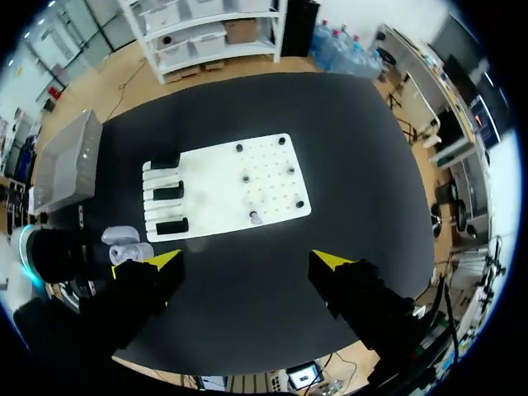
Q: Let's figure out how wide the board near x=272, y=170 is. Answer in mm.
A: about 155 millimeters
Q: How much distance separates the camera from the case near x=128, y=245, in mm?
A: about 138 millimeters
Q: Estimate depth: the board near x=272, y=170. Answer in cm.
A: about 30 centimeters
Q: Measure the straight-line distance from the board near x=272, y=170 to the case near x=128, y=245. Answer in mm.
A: about 247 millimeters
